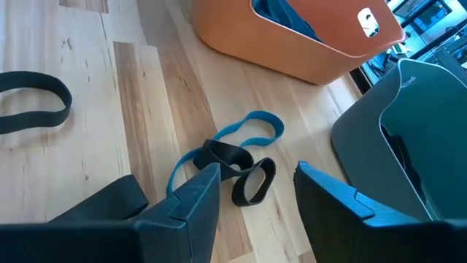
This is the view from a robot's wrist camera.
TCP correction for the orange basket @ (238, 33):
0.4 in left and 2.6 in up
the teal basket @ (414, 103) left or right of hand:
right
fingertips to the orange basket @ (238, 33) along approach axis:
8.0 in
forward gap from the fingertips along the tool axis to the teal basket @ (414, 103):
10.0 in
